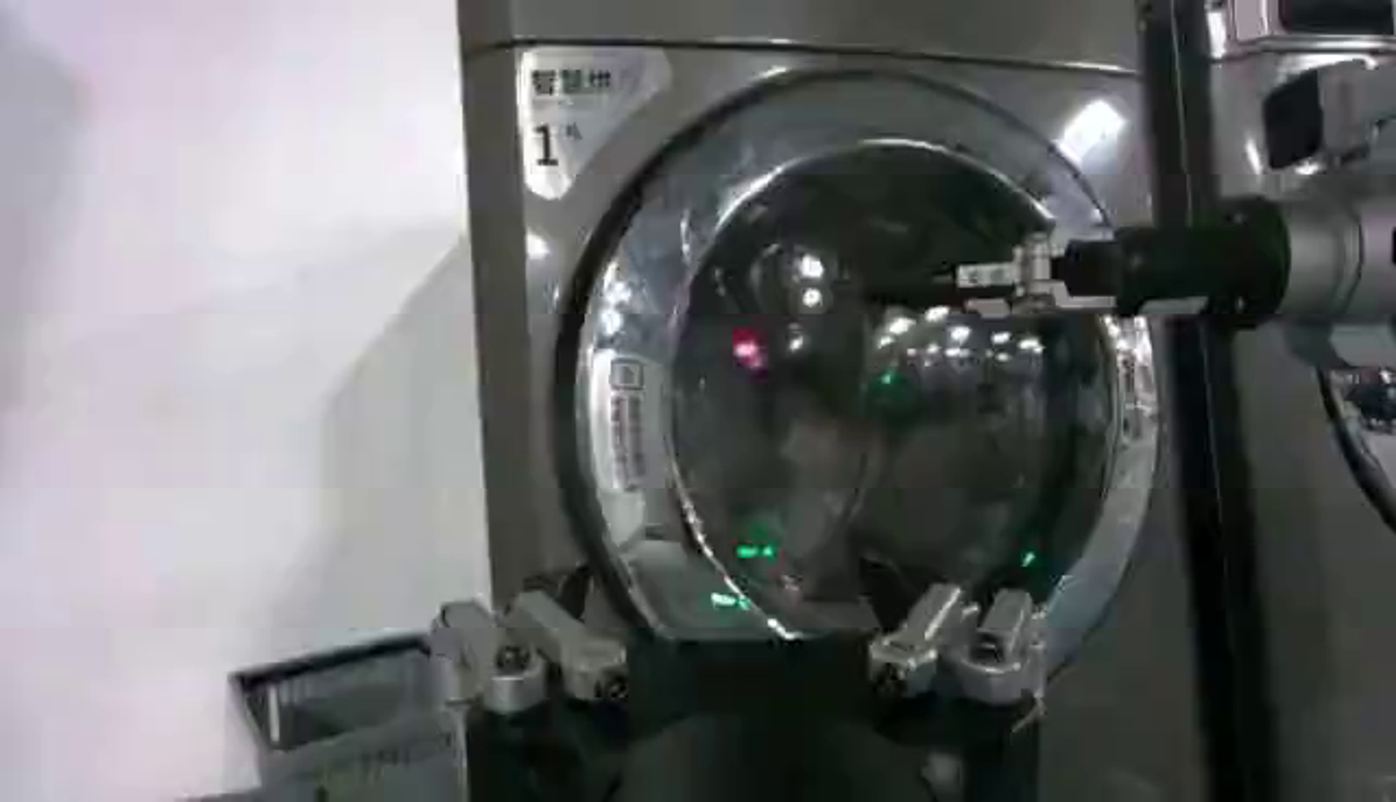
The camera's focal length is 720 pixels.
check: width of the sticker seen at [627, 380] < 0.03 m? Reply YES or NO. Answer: NO
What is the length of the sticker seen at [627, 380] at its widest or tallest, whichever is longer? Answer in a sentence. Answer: Lengthwise, the sticker seen at [627, 380] comes in at around 10.9 cm.
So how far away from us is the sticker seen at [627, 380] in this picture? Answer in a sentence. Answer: The camera is separated from the sticker seen at [627, 380] by 58.5 cm.
